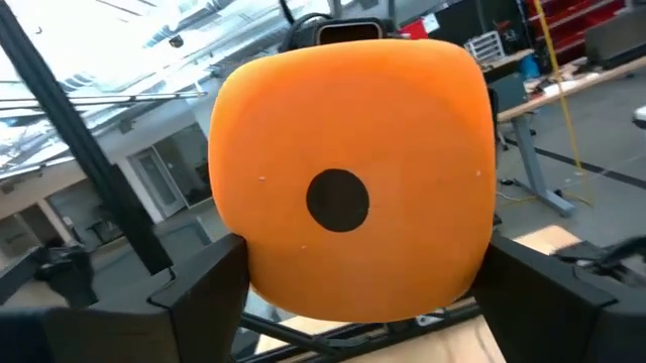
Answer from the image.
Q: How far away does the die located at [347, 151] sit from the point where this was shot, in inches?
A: I'd estimate 3.2 inches.
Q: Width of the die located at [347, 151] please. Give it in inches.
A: Roughly 2.9 inches.
